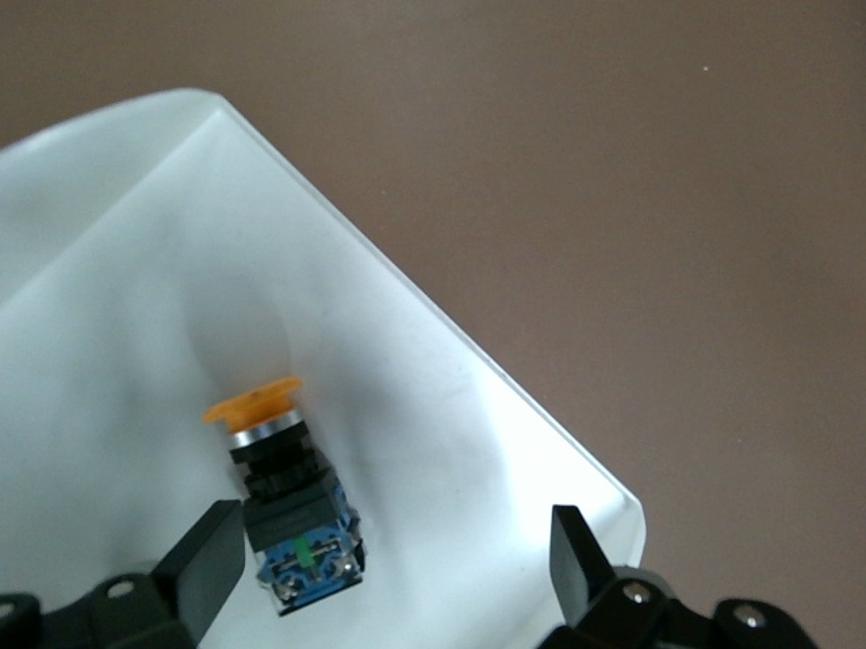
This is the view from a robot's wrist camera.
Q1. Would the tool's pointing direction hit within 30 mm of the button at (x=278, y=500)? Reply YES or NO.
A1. NO

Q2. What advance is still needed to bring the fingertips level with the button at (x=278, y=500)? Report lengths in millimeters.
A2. about 28 mm

